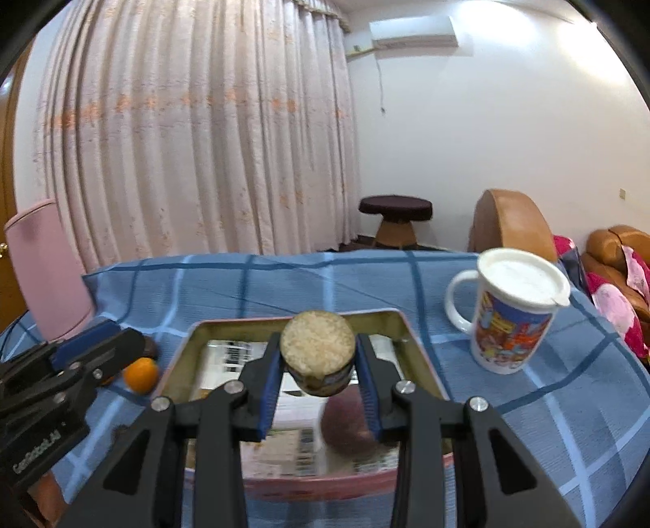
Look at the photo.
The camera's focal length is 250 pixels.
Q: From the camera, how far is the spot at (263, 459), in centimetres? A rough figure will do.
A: It's about 14 centimetres away.
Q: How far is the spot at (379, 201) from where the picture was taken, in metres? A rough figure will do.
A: The depth is 1.95 metres.
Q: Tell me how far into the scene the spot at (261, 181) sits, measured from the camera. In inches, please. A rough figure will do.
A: Estimated at 56 inches.
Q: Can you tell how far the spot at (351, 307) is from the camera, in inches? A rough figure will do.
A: Around 11 inches.
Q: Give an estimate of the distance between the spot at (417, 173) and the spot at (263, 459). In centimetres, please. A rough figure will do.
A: About 247 centimetres apart.
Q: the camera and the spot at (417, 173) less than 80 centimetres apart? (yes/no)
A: No
